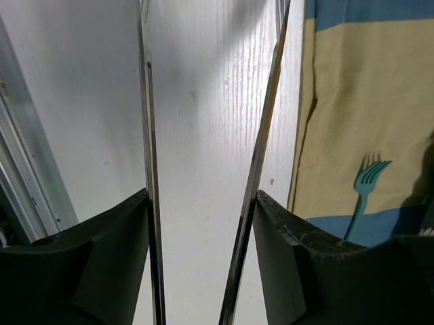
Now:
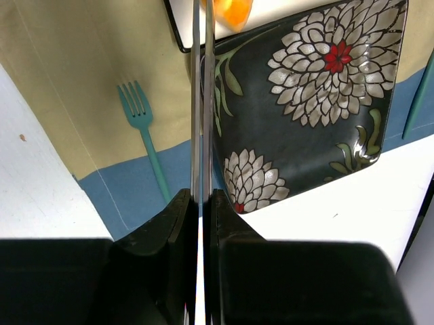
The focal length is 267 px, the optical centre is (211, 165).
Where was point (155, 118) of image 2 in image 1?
[376, 189]
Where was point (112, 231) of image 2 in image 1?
hidden
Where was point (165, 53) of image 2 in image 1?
[418, 144]
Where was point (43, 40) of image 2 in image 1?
[340, 118]
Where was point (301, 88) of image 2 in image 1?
out of view
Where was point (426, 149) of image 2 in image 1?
out of view
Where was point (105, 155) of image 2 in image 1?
[322, 208]
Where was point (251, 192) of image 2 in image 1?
hidden
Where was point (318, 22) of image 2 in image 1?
out of view
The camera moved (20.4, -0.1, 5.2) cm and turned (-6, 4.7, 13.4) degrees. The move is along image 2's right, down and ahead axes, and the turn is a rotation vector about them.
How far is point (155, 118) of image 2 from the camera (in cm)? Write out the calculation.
In image 1: (376, 189)
Lens distortion: small
Without the rotation = (376, 189) rotated by (6, -4.7, -13.4) degrees = (346, 126)
Parallax in x = 346 - 155 = 191 px
Pixels from centre = 346 - 211 = 135 px
Depth = (focal length · move right - pixels from centre · move ahead) / parallax = (267 · 20.4 - 135 · 5.2) / 191 = (5446.8 - 702) / 191 = 4744.8 / 191 = 24.8 cm
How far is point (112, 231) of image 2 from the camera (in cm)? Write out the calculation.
In image 1: hidden, so can't triangulate
Depth by eye ≈ 31.0 cm
